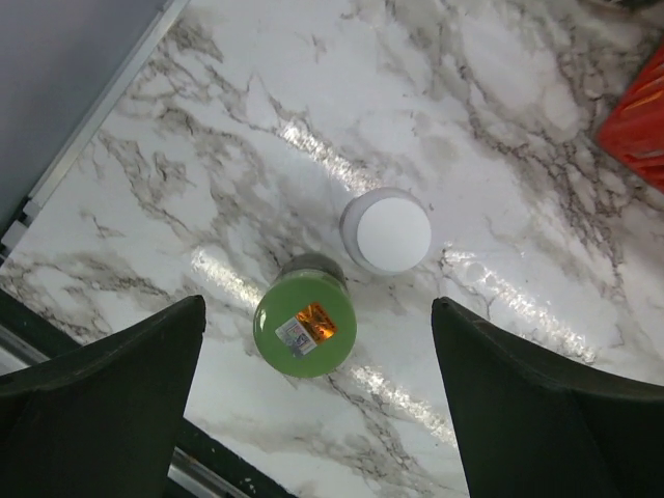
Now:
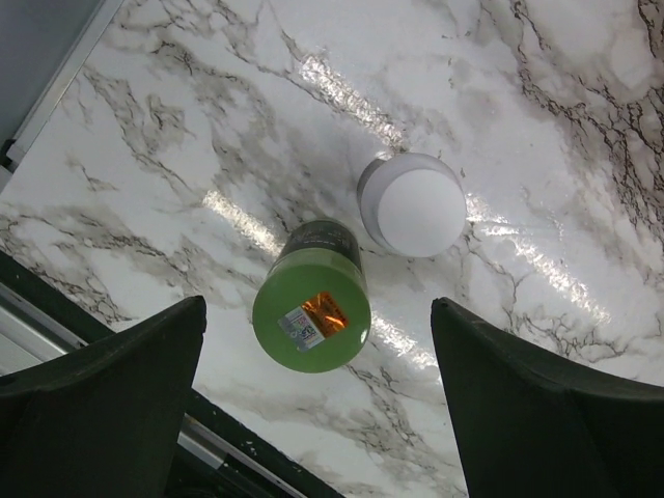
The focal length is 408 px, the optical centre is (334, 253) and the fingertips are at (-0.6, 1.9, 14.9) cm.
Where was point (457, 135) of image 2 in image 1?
[423, 175]
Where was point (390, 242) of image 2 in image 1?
[370, 259]
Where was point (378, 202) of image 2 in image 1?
[357, 225]
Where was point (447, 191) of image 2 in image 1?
[417, 214]
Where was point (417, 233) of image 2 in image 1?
[393, 249]
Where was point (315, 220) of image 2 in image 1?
[304, 254]
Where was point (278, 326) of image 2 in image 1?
[276, 335]
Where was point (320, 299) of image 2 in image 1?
[311, 309]
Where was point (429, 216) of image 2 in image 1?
[401, 235]
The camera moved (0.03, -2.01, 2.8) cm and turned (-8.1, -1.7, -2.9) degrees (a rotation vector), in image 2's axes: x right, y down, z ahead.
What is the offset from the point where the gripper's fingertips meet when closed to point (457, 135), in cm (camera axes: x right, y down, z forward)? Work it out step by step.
Match in image 1: (423, 175)
Lens distortion: small
Without the rotation = (423, 175) rotated by (8.1, 1.7, 2.9) degrees = (445, 118)
Disparity in y = 118 - 135 = -17 px
Pixels from centre = 118 - 253 = -135 px
Depth = (focal length * move down - pixels from centre * move ahead) / disparity = (408 * (-2.01) - (-135) * 2.8) / (-17) = (-820.08 - (-378)) / (-17) = -442.08 / (-17) = 26.0 cm
Right of the camera = (x - centre x) * depth / focal length = (457 - 334) * 26.0 / 408 = 7.8 cm
Down from the camera = (y - centre y) * depth / focal length = (135 - 253) * 26.0 / 408 = -7.5 cm
Offset = (right, down, depth) - fingertips = (7.8, -7.5, 26.0) - (-0.6, 1.9, 14.9) = (8.4, -9.4, 11.1) cm
Is that point where the fingertips would close? no
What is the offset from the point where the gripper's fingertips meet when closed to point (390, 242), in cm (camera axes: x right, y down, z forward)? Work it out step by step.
Match in image 1: (370, 259)
Lens distortion: small
Without the rotation = (370, 259) rotated by (8.1, 1.7, 2.9) degrees = (384, 203)
Disparity in y = 203 - 242 = -39 px
Pixels from centre = 203 - 253 = -50 px
Depth = (focal length * move down - pixels from centre * move ahead) / disparity = (408 * (-2.01) - (-50) * 2.8) / (-39) = (-820.08 - (-140)) / (-39) = -680.08 / (-39) = 17.4 cm
Right of the camera = (x - centre x) * depth / focal length = (390 - 334) * 17.4 / 408 = 2.4 cm
Down from the camera = (y - centre y) * depth / focal length = (242 - 253) * 17.4 / 408 = -0.5 cm
Offset = (right, down, depth) - fingertips = (2.4, -0.5, 17.4) - (-0.6, 1.9, 14.9) = (3.0, -2.4, 2.5) cm
Is that point where the fingertips would close? no
